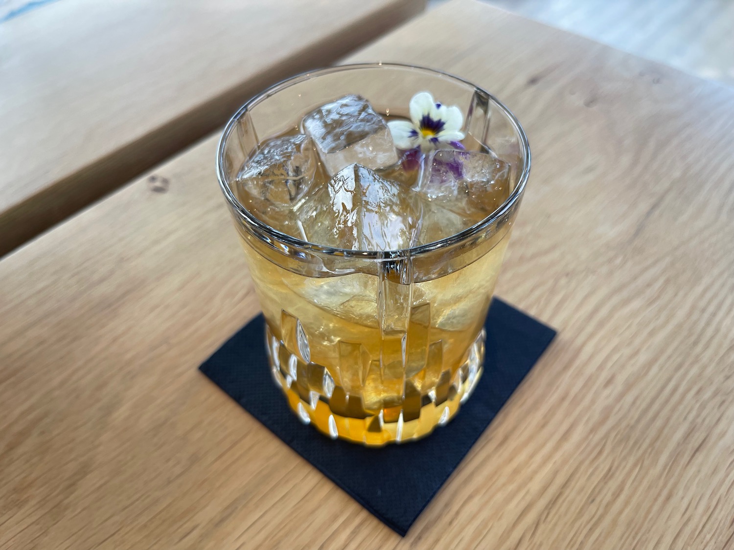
Query: From the camera, how far is the white and purple pansy?
1. 26 centimetres 2. 13 centimetres
Result: 1. 26 centimetres
Query: Estimate depth: the glass rim.
1. 33 centimetres 2. 19 centimetres
Result: 2. 19 centimetres
Query: Tell me the distance between the glass rim at pixel [351, 252] and the faceted glass base at pixel [362, 419].
1. 4 centimetres 2. 8 centimetres
Result: 2. 8 centimetres
Query: What's the extra depth of the black square coaster at pixel [391, 463] beyond the ice cube at pixel [359, 212]? (Unit: cm) No need to be exact.
Result: 4 centimetres.
Query: Where along the depth axis is the faceted glass base, counting from the camera?
1. 52 centimetres 2. 25 centimetres
Result: 2. 25 centimetres
Query: camera to the spot at [58, 319] distance pls
1. 29 centimetres 2. 17 centimetres
Result: 1. 29 centimetres
